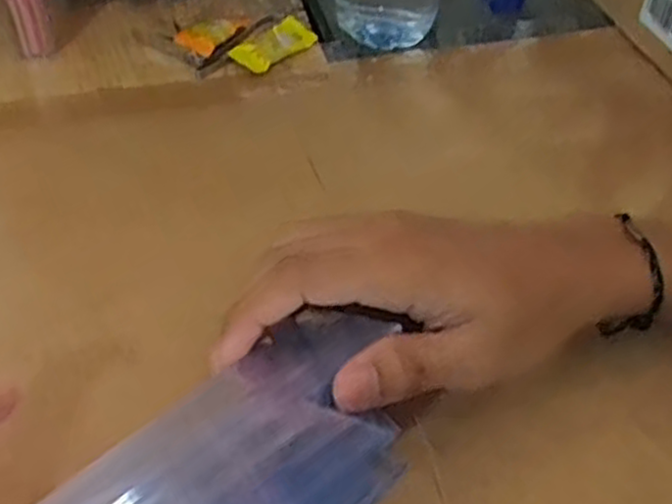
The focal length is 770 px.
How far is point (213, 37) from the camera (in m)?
0.458
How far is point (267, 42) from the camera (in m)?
0.458
